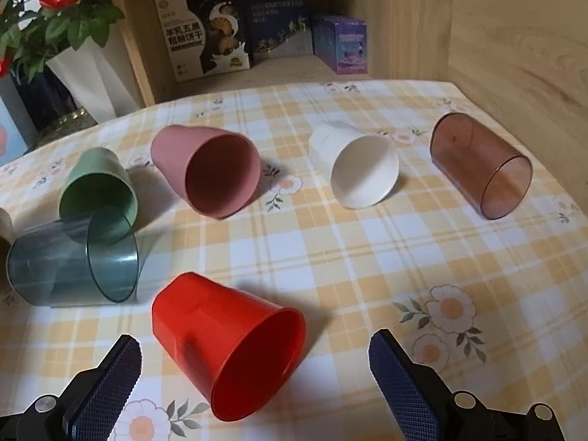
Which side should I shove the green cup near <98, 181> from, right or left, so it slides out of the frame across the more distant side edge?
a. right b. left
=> b.
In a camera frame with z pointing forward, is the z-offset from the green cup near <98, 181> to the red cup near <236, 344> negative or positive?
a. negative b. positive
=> a.
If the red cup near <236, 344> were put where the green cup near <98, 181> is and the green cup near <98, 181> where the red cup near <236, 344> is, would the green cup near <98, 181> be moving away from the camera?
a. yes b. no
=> b.
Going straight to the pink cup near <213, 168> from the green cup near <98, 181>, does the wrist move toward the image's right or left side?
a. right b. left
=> a.
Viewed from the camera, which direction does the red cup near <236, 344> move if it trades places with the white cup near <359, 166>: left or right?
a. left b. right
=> b.
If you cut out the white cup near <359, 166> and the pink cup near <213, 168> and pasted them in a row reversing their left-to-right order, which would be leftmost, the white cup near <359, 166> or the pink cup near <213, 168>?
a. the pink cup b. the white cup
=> b.
